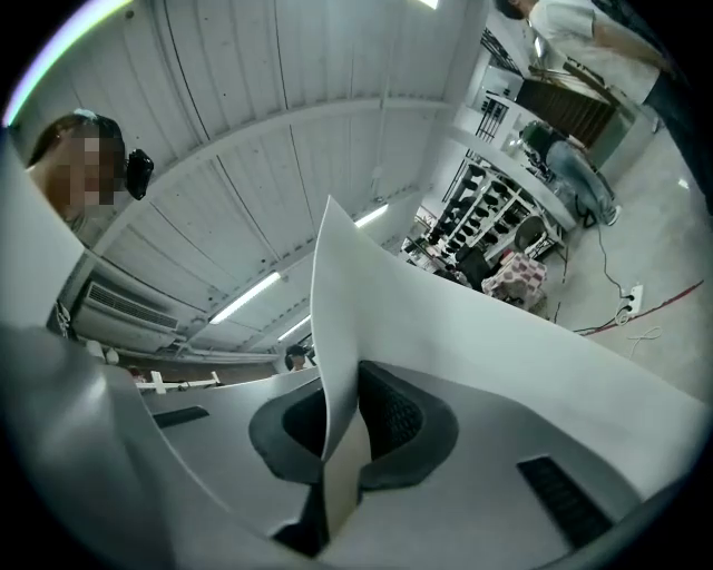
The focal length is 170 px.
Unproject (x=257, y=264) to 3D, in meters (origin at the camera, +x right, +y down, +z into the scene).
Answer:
(-1.552, -0.226, 2.403)

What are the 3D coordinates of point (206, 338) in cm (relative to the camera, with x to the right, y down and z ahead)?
(-307.9, 122.8, 266.0)

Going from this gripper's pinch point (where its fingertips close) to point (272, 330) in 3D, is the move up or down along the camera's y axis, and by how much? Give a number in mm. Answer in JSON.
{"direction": "down", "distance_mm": 1301}

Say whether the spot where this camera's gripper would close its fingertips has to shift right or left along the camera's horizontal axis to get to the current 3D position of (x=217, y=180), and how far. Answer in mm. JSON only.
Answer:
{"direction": "left", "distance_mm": 1331}

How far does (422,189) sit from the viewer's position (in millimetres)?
3766

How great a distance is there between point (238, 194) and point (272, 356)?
4.56 metres

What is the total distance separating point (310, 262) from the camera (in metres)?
3.38

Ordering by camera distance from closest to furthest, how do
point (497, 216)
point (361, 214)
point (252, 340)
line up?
1. point (497, 216)
2. point (361, 214)
3. point (252, 340)

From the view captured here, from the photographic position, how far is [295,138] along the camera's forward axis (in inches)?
55.11

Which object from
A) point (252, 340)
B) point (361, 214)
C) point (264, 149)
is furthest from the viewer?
point (252, 340)

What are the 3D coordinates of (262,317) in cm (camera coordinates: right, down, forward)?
(-226.1, 92.5, 364.9)

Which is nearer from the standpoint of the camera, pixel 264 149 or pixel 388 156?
pixel 264 149

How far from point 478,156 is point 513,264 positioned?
2319 mm

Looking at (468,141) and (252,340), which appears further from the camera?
(252,340)

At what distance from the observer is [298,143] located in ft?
4.76

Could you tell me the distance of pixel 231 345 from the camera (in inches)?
136.90

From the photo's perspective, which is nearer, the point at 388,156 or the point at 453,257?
the point at 388,156

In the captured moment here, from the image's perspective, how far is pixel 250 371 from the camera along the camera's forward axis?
3708 mm

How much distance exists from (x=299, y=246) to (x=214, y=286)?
1.49m

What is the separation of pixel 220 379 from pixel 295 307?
8.270 ft

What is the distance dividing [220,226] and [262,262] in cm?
94.7

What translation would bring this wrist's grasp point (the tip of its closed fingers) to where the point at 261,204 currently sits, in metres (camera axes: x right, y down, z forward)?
(-1.129, -0.933, 1.634)

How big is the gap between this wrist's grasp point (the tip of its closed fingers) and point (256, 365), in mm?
5464

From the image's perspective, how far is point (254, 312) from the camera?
3257 millimetres

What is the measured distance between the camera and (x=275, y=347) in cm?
489.1

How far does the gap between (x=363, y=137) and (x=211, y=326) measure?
13.298 ft

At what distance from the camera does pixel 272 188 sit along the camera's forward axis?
66.45 inches
